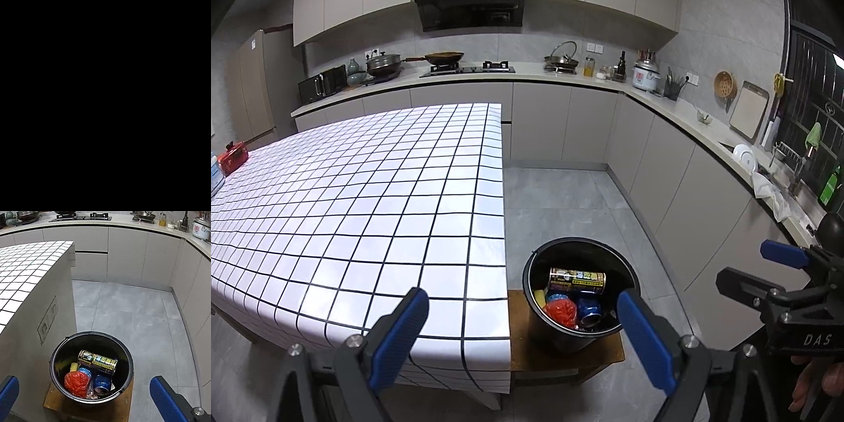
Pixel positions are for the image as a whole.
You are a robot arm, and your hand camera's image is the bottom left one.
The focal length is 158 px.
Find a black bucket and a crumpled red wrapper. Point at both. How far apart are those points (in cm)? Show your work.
Black bucket: pixel (56, 375), depth ≈ 45.1 cm
Crumpled red wrapper: pixel (76, 384), depth ≈ 48.8 cm
Difference in the image plane ≈ 7.0 cm
Depth difference = 48.8 − 45.1 = 3.7 cm
Total distance = √(difference in the image plane² + depth difference²) = √(7.0² + 3.7²) = 7.9 cm
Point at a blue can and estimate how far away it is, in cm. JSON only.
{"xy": [102, 383], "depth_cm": 50.6}
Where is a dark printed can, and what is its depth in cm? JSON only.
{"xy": [98, 361], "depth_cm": 50.8}
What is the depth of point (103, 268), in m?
1.796
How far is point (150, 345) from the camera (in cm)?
127.3
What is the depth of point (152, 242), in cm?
138.7
